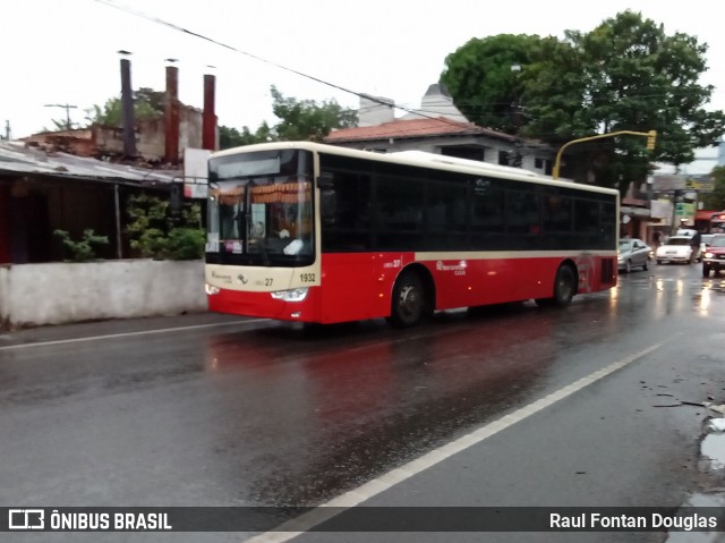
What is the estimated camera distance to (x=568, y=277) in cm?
1571

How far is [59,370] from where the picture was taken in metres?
7.74

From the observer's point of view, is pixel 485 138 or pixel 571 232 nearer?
pixel 571 232

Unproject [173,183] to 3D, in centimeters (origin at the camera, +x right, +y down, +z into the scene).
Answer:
(-375, -176, 1255)

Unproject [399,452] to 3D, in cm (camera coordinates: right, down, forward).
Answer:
(29, 142, 495)

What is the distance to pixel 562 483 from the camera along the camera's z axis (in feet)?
14.5

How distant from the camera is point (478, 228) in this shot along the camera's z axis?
12586 mm

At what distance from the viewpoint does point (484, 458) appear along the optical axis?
4.88m

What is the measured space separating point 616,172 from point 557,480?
108ft

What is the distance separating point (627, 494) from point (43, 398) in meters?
5.42

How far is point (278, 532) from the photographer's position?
362 cm

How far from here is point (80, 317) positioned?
12016 mm

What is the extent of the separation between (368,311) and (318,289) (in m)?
1.23

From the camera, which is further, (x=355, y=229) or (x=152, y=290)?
(x=152, y=290)

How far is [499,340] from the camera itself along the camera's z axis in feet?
33.8

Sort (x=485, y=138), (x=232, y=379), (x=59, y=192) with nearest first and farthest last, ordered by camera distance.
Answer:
(x=232, y=379) → (x=59, y=192) → (x=485, y=138)

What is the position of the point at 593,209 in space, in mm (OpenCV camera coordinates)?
(5910, -1597, 16188)

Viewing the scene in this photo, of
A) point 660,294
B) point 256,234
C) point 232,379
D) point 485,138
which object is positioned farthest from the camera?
point 485,138

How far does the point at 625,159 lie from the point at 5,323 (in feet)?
104

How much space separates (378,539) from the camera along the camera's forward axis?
141 inches

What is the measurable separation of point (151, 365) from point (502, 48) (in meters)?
40.6

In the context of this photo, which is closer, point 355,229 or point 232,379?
point 232,379

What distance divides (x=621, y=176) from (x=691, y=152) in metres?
3.74
